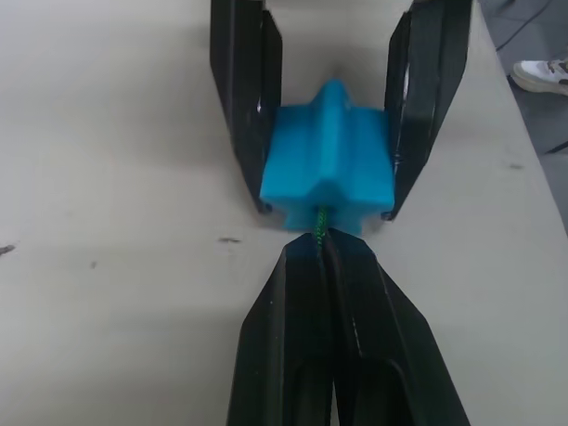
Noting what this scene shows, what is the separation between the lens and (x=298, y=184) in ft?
0.264

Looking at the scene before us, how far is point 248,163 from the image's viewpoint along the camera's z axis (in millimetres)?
85

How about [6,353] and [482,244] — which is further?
[482,244]

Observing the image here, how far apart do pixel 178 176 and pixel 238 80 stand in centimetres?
3.6

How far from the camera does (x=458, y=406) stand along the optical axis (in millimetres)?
52

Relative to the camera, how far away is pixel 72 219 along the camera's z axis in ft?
0.316

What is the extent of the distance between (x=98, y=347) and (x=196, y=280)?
1.01 inches

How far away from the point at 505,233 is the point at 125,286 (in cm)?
10.3

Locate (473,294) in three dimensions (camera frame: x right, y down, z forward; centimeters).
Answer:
(4.9, 2.1, 9.4)

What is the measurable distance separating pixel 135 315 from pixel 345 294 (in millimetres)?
51

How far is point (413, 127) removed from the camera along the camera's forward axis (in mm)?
79

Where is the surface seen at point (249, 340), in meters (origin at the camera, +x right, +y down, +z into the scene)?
(-0.006, 0.023, 0.065)

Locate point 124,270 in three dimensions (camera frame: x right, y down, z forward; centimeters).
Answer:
(-3.9, 1.4, 9.1)

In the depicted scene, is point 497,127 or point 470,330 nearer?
point 470,330

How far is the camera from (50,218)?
9.6 centimetres

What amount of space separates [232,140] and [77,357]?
59mm

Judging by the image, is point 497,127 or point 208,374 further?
point 497,127

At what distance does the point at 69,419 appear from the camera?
7.5cm

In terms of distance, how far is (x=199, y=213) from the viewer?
9.9 centimetres

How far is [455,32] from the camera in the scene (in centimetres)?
7.7

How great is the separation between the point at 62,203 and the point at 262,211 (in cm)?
5.4
